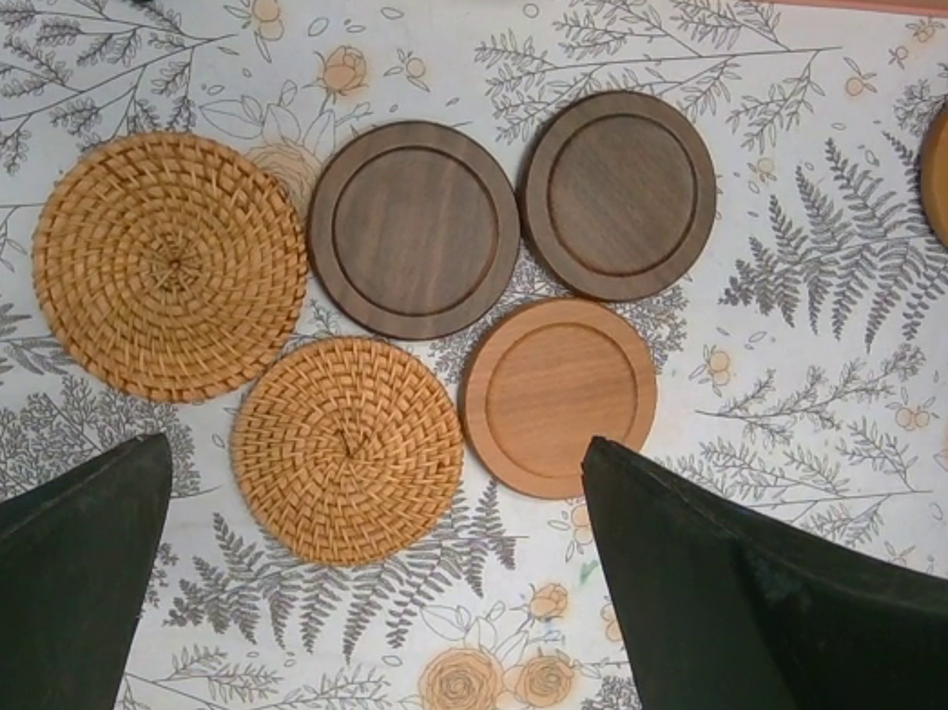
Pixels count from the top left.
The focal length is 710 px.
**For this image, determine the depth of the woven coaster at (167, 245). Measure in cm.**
Close to 28.2 centimetres.

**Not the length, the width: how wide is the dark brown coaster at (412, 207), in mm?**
87 millimetres

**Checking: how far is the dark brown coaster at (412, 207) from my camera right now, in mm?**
I'd estimate 293 millimetres.

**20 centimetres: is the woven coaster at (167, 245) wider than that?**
No

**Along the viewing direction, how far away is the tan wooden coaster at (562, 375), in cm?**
About 31.2 centimetres from the camera.

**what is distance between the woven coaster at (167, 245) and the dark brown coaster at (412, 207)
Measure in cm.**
Approximately 10.0 centimetres.

